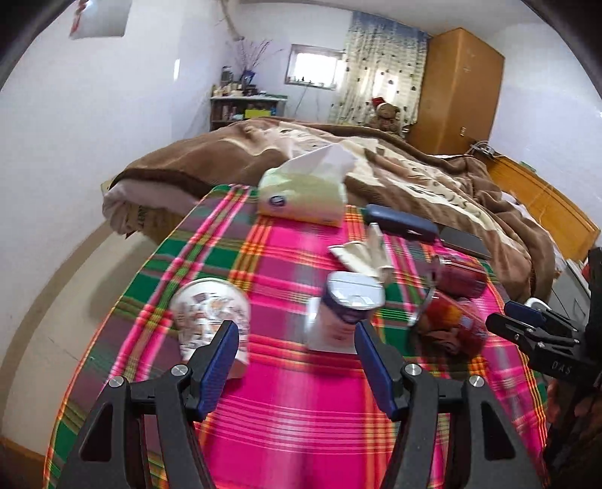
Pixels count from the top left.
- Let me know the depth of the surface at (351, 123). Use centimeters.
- 217.7 cm.
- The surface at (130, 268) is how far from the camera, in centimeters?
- 86.5 cm.
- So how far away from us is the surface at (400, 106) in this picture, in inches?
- 75.7 in.
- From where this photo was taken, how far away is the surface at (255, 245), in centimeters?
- 29.7 cm.
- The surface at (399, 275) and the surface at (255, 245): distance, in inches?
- 7.8 in.
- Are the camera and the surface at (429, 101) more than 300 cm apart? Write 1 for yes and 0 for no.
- 0
